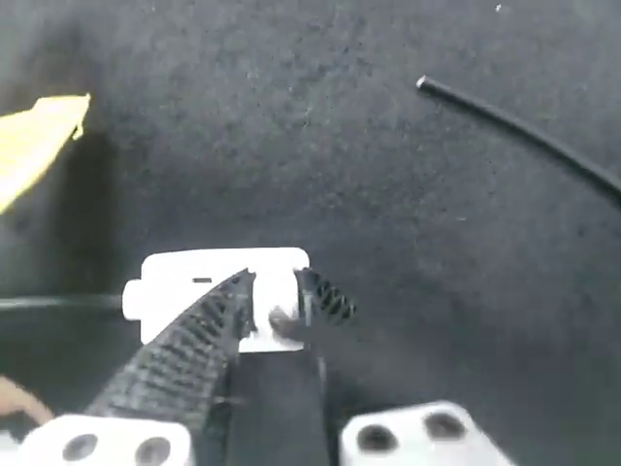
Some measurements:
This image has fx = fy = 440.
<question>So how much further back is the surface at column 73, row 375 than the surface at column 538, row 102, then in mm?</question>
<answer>26</answer>
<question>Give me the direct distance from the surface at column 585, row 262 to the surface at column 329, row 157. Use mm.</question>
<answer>82</answer>
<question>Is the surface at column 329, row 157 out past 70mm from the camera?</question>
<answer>Yes.</answer>
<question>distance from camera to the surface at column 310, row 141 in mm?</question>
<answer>132</answer>
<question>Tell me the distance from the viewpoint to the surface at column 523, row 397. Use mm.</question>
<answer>139</answer>
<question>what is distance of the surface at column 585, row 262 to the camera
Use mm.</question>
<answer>131</answer>
